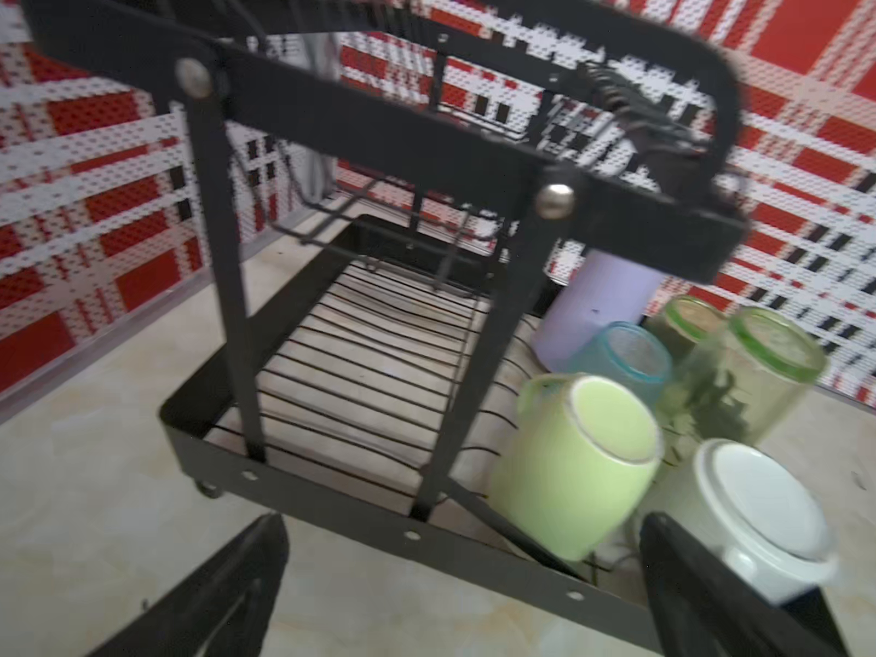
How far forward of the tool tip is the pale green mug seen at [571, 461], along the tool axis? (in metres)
0.088m.
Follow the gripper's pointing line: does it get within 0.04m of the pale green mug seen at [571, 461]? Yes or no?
No.
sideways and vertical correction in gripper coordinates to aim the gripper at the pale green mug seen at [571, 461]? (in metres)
0.062m to the right, 0.067m down.
